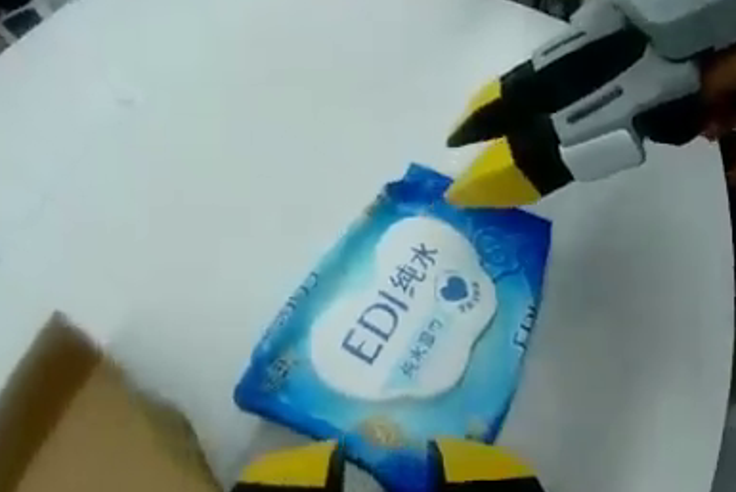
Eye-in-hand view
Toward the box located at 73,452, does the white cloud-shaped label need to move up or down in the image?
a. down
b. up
a.
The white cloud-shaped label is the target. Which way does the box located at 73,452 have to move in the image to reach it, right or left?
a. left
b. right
b.
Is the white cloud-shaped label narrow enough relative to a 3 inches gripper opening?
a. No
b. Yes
b.
